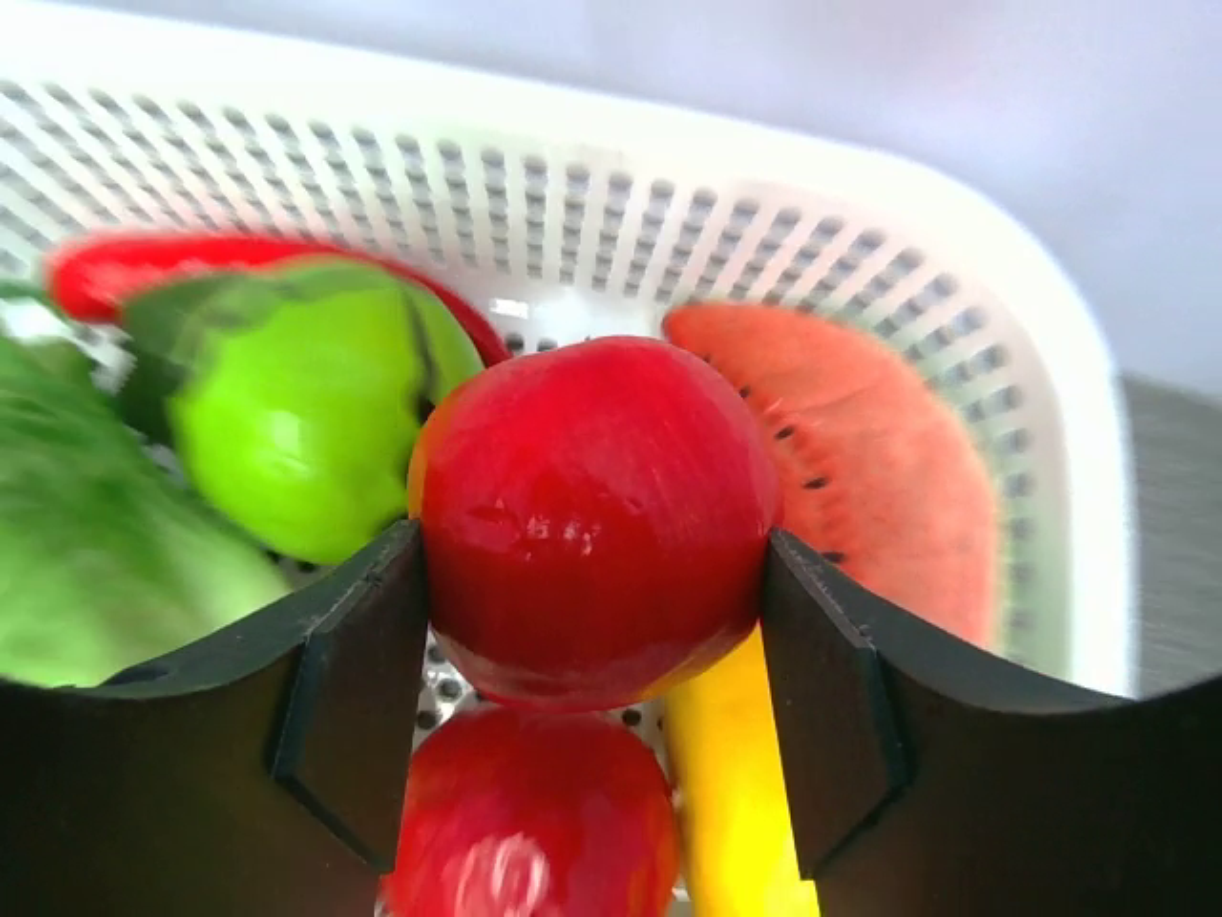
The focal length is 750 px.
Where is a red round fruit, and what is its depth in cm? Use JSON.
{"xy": [596, 491], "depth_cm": 12.1}
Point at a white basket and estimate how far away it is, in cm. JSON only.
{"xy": [579, 211], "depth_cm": 21.9}
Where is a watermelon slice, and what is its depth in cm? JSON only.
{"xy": [884, 476], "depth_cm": 20.1}
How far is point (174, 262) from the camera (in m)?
0.23
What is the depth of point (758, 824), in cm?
18.4
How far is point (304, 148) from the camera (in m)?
0.21
